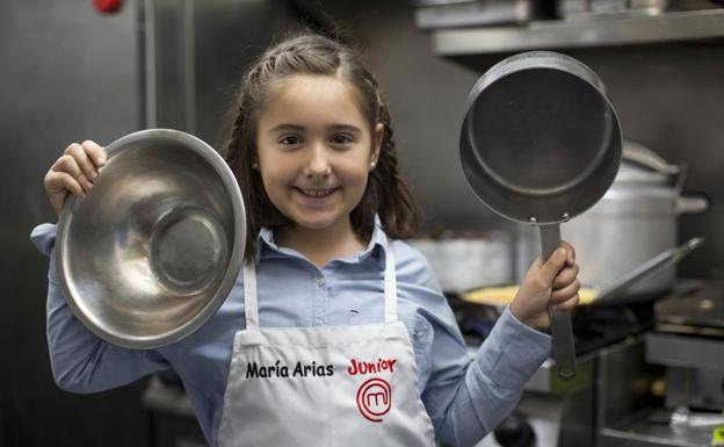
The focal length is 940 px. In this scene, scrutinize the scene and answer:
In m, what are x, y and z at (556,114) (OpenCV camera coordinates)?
(0.21, -0.12, 1.03)

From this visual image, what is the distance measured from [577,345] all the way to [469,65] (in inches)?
31.5

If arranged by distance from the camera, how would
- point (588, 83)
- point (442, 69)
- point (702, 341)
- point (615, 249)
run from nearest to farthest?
point (588, 83) → point (702, 341) → point (615, 249) → point (442, 69)

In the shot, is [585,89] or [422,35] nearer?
[585,89]

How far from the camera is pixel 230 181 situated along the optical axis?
0.98 meters

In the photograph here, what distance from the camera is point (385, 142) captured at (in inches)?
47.9

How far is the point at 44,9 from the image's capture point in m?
2.04

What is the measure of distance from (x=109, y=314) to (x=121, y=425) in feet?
3.56

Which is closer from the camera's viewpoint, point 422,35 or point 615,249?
point 615,249

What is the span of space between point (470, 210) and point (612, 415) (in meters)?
0.73

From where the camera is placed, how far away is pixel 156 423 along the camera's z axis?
198 cm

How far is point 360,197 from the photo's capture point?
3.63 feet

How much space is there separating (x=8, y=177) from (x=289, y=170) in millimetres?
1255

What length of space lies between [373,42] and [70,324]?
144 centimetres

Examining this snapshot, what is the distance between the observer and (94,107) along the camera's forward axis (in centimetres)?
201

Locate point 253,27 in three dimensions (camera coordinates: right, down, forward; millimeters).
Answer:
(-240, -433, 2084)

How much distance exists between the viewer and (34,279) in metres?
2.06

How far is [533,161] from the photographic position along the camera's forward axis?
3.45 ft

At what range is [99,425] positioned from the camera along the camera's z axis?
2.05 m

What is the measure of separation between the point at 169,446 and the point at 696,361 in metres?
1.06

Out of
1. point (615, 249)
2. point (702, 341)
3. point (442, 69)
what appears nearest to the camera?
point (702, 341)

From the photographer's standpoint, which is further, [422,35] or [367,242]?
[422,35]

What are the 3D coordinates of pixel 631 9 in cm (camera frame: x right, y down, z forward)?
(49, -39, 172)
